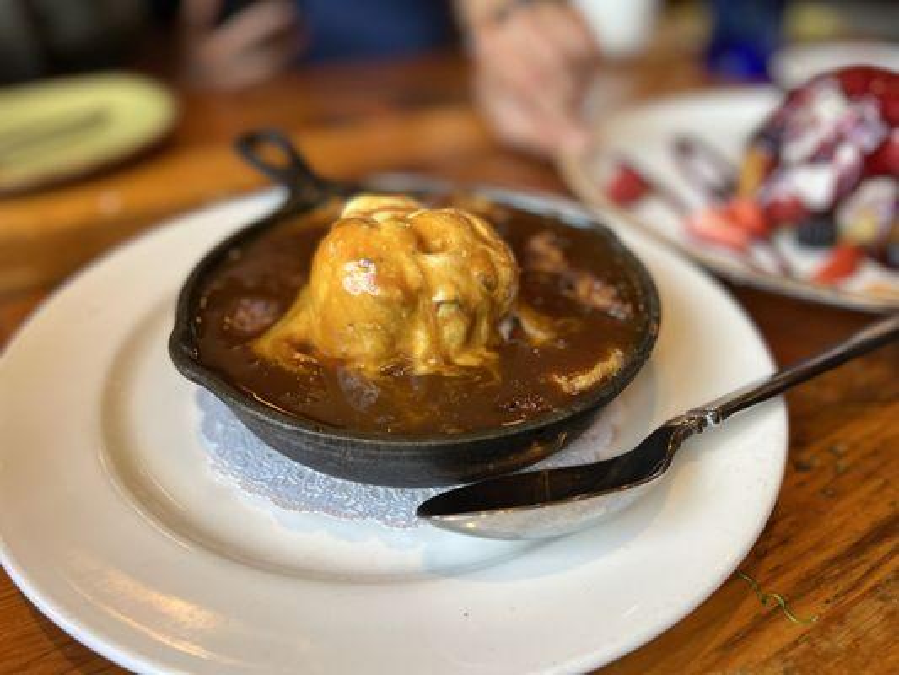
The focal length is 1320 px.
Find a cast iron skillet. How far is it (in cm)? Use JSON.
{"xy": [398, 448], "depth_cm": 40.8}
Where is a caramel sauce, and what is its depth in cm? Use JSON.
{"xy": [402, 390], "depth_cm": 43.4}
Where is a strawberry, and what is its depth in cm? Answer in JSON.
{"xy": [717, 230], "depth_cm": 60.4}
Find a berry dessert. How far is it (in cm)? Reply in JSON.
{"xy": [798, 184], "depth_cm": 61.5}
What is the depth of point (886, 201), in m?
0.601
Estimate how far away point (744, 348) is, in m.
0.498
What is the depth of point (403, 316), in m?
0.437
